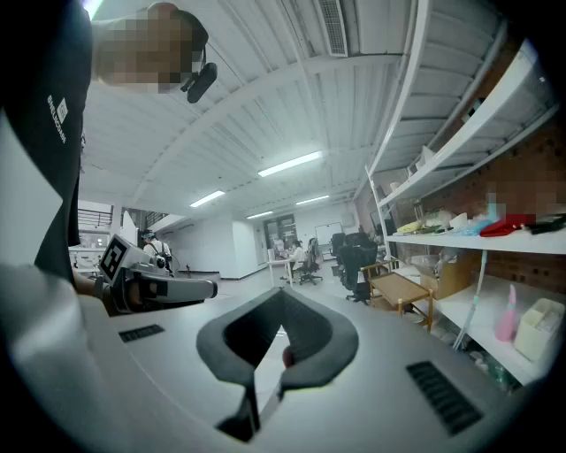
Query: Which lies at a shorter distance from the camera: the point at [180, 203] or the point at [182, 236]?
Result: The point at [180, 203].
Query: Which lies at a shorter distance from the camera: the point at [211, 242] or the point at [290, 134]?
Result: The point at [290, 134].
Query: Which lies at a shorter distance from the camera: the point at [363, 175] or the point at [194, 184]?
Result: The point at [194, 184].
